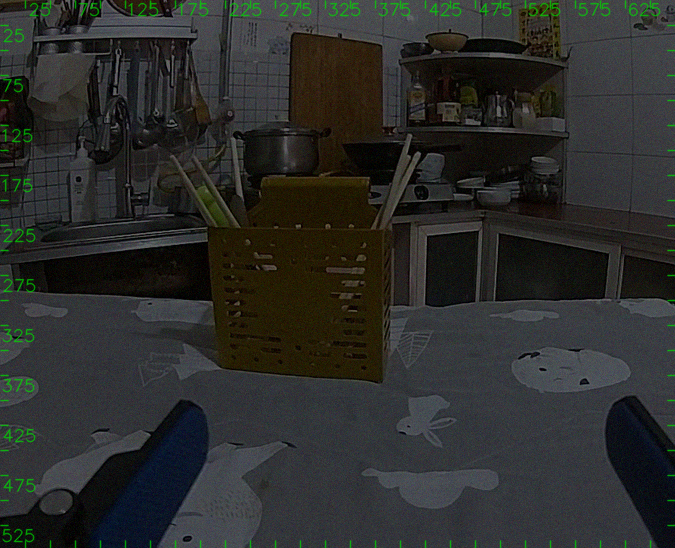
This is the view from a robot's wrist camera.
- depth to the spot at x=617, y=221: 1.39 metres
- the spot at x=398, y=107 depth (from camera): 2.09 metres
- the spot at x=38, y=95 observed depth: 1.23 metres
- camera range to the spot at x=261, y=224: 0.47 metres
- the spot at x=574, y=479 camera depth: 0.25 metres
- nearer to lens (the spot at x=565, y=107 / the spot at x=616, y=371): the spot at x=616, y=371
